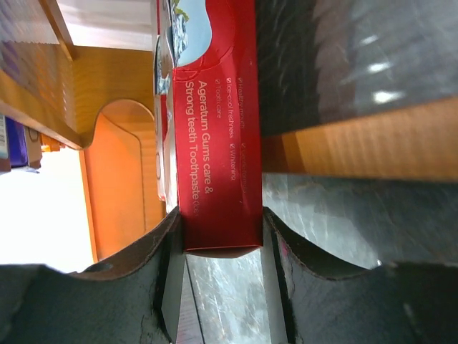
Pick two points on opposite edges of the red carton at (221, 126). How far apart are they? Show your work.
True span: about 3.7 cm
Opposite edges: (175, 129), (258, 125)
Apparent span = sqrt((258 - 175)^2 + (129 - 125)^2) = 83 px
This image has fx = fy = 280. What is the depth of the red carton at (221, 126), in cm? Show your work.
Depth = focal length * true span / apparent span = 280 * 3.7 / 83 = 12.5 cm
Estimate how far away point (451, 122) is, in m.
0.067
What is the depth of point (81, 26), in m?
0.392
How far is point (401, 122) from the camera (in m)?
0.079
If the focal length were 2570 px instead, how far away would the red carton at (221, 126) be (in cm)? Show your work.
Depth = focal length * true span / apparent span = 2570 * 3.7 / 83 = 114.6 cm
